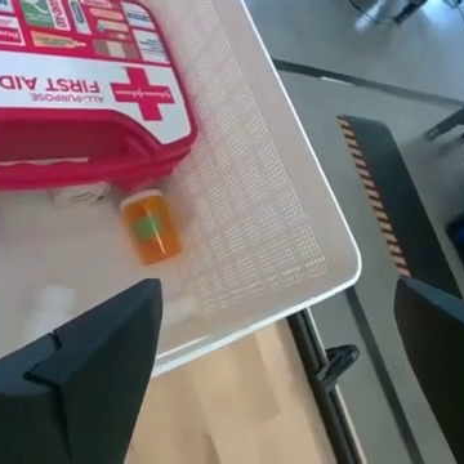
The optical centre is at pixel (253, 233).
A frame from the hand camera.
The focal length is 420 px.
Input: x, y, z in millimeters of the small orange vial relative to the camera (x right, y down, z forward)?
Output: -92, -5, 378
